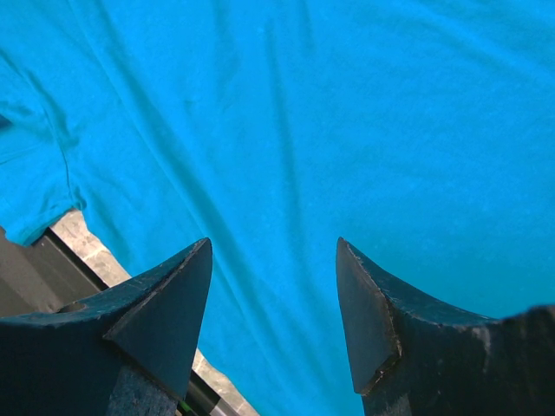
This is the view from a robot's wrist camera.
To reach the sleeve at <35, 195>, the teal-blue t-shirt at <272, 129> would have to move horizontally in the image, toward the left.
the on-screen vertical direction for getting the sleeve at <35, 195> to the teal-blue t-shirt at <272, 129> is up
